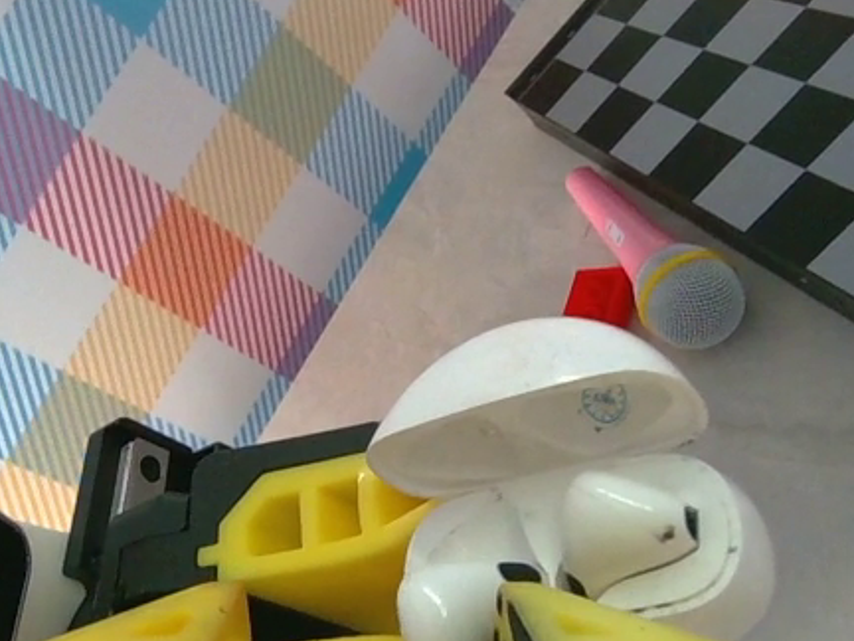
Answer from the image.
If only the left half of the picture were blacked out, would the pink toy microphone be mostly blacked out too?
no
If the camera swivels sideways, in which direction, left or right, does the pink toy microphone get centred before it is lost?
right
